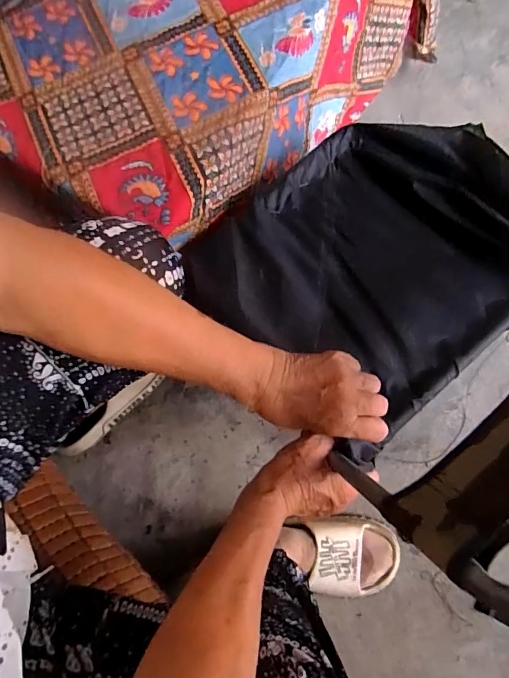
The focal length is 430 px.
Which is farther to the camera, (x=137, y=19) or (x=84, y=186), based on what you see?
(x=137, y=19)

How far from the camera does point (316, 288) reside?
474 millimetres

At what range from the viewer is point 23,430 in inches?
14.93

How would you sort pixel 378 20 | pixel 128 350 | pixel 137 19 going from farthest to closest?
pixel 378 20
pixel 137 19
pixel 128 350

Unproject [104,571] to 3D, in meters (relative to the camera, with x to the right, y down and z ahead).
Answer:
(-0.145, 0.227, 0.421)

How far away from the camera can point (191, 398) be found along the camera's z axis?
722 millimetres

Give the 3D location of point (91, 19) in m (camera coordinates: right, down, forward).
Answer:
(-0.191, -0.378, 0.551)

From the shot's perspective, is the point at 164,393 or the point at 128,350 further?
the point at 164,393

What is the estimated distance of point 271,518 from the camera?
0.333 metres

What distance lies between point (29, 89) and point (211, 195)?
9.83 inches

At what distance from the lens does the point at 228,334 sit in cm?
35.4

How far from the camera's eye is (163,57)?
51.6cm

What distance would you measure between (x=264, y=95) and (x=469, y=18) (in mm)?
700

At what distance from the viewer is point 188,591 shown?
287 mm

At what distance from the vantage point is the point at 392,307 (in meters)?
0.463

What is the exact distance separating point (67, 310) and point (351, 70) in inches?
21.86

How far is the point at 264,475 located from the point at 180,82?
1.431 ft

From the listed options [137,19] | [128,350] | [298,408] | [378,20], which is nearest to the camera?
[128,350]

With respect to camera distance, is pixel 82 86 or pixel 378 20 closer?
pixel 82 86

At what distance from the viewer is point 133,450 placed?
706mm

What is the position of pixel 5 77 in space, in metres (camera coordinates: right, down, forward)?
(-0.291, -0.307, 0.549)

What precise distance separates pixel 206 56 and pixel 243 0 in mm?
86

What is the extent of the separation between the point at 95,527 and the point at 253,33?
576mm
